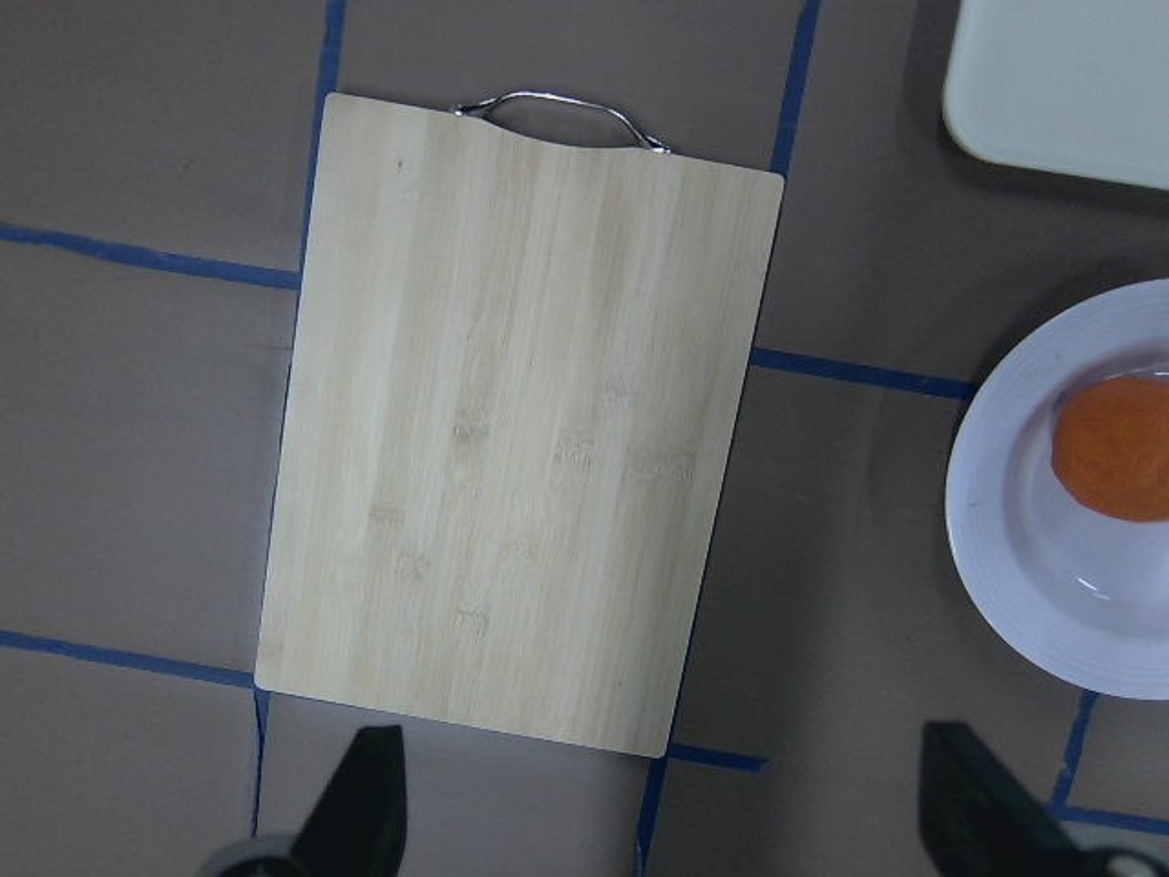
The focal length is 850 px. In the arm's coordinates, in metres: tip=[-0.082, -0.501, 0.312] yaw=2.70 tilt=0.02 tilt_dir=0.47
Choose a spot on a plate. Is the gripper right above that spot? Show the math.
Plate: at (1069, 583)
Going straight down, the gripper lands at: (622, 474)
Gap right in the image: about 0.249 m
Gap up in the image: about -0.067 m
Image right, in the arm's axes = (cos(yaw), sin(yaw)) = (cos(2.70), sin(2.70)) = (-0.904, 0.427)
Image up, in the arm's axes = (-sin(yaw), cos(yaw)) = (-0.427, -0.904)
Move = gap right * image right + gap up * image up = 0.249 * (-0.904, 0.427) + (-0.067) * (-0.427, -0.904) = (-0.196, 0.167) m
New position = tip + move = (-0.082, -0.501) + (-0.196, 0.167) = (-0.278, -0.334) m
Distance to move = sqrt((-0.196)^2 + 0.167^2) = 0.257 m
Lined up (within 0.02 m)? 0.257 >= 0.02, so no
